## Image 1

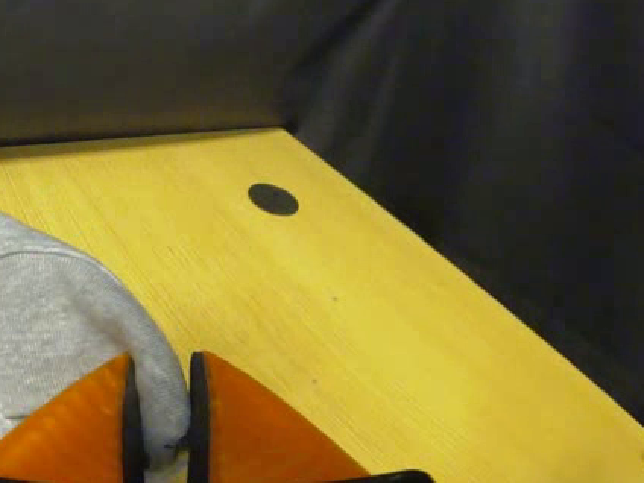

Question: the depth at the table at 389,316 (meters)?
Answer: Relative to the camera, the table at 389,316 sits at a depth of 0.409 m.

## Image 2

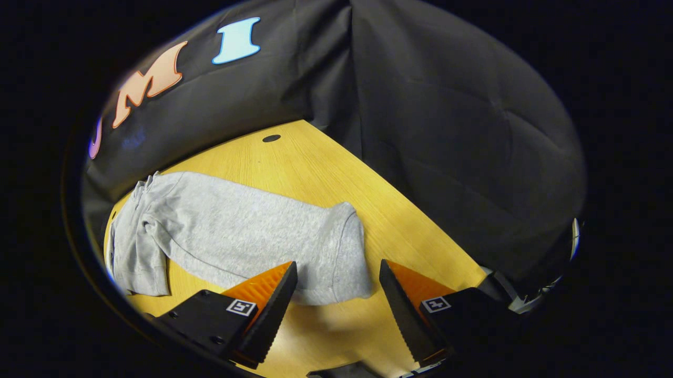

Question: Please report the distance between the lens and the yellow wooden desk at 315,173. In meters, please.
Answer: The yellow wooden desk at 315,173 has a depth from the camera of 0.284 m.

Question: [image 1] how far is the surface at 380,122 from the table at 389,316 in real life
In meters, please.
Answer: The distance of the table at 389,316 from the surface at 380,122 is about 0.339 m.

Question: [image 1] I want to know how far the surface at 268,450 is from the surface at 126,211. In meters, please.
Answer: Between the surface at 268,450 and the surface at 126,211, the distance is 0.316 m.

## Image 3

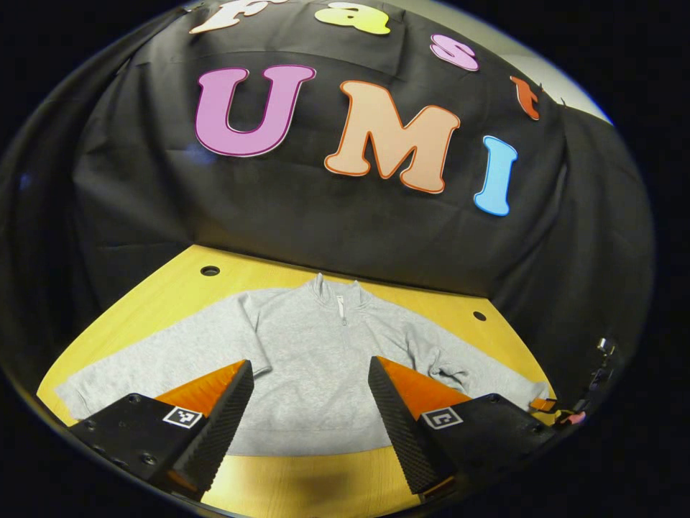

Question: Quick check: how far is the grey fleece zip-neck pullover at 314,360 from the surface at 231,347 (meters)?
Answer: A string stretched from the grey fleece zip-neck pullover at 314,360 to the surface at 231,347 would measure 0.149 m.

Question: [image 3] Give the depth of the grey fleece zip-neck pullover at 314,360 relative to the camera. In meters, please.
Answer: The depth of the grey fleece zip-neck pullover at 314,360 is 0.368 m.

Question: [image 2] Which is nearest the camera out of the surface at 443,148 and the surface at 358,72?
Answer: Of the surface at 443,148 and the surface at 358,72, nearest the camera position is the surface at 443,148.

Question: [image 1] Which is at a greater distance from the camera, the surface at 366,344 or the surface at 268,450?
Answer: In terms of distance to the camera, between the surface at 366,344 and the surface at 268,450 the larger belongs to the surface at 366,344.

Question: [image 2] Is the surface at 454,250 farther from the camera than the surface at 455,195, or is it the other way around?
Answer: Ranking the surface at 454,250 and the surface at 455,195 by depth, the farther comes out as the surface at 455,195.

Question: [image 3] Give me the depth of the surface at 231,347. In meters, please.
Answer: The surface at 231,347 is at a depth of 0.329 m.

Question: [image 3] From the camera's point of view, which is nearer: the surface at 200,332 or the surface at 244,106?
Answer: Of the surface at 200,332 and the surface at 244,106, the camera is closer to the surface at 200,332.

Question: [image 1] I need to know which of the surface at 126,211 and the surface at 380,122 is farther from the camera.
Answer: Between the surface at 126,211 and the surface at 380,122, the object deeper in the scene is the surface at 380,122.

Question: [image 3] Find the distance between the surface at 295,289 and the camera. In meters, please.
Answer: The surface at 295,289 lies at roughly 0.553 m from the camera.

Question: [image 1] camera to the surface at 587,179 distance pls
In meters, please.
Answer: Along the camera's viewing axis, the surface at 587,179 is 0.559 m out.

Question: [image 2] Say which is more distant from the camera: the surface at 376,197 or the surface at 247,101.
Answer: Of the surface at 376,197 and the surface at 247,101, the more remote from the camera is the surface at 247,101.

